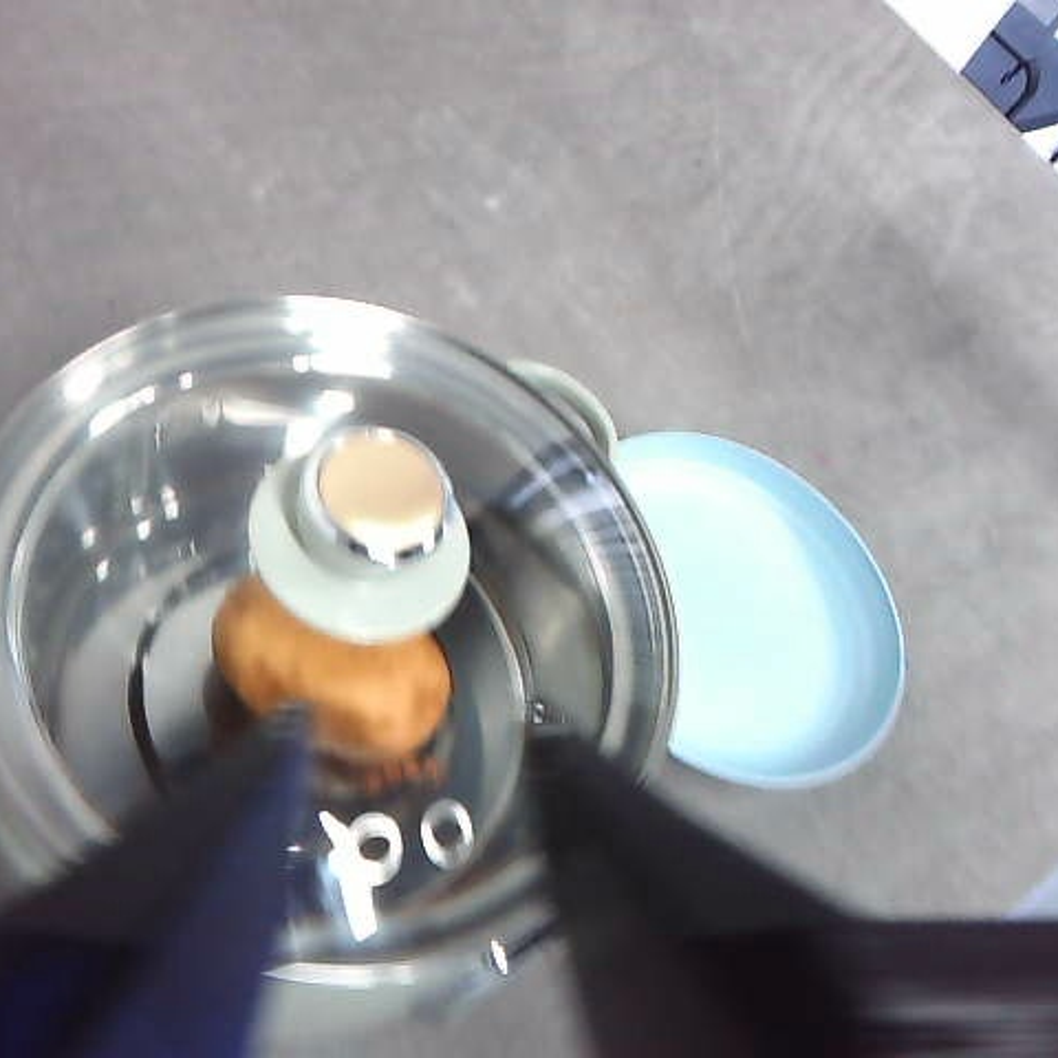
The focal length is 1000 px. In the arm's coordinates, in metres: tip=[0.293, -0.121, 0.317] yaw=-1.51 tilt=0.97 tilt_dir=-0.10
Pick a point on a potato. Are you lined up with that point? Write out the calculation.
Potato: pixel (338, 679)
Where the gripper would land, going straight down: (233, 1047)
Offset right in the image ~ 0.016 m
Offset up in the image ~ 0.095 m
Image right, in the arm's axes = (cos(yaw), sin(yaw)) = (cos(-1.51), sin(-1.51)) = (0.061, -0.998)
Image up, in the arm's axes = (-sin(yaw), cos(yaw)) = (0.998, 0.061)
Move = offset right * image right + offset up * image up = 0.016 * (0.061, -0.998) + 0.095 * (0.998, 0.061) = (0.096, -0.010) m
New position = tip + move = (0.293, -0.121) + (0.096, -0.010) = (0.389, -0.131) m
Distance to move = sqrt(0.096**2 + (-0.010)**2) = 0.097 m
Lined up (within 0.02 m)? 0.097 >= 0.02, so no
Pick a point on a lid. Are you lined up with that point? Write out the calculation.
Lid: pixel (135, 510)
Where the gripper would land, going straight down: (233, 1047)
Offset right in the image ~ -0.060 m
Offset up in the image ~ 0.162 m
Image right, in the arm's axes = (cos(yaw), sin(yaw)) = (cos(-1.51), sin(-1.51)) = (0.061, -0.998)
Image up, in the arm's axes = (-sin(yaw), cos(yaw)) = (0.998, 0.061)
Move = offset right * image right + offset up * image up = -0.060 * (0.061, -0.998) + 0.162 * (0.998, 0.061) = (0.158, 0.070) m
New position = tip + move = (0.293, -0.121) + (0.158, 0.070) = (0.451, -0.051) m
Distance to move = sqrt(0.158**2 + 0.070**2) = 0.173 m
Lined up (within 0.02 m)? 0.173 >= 0.02, so no
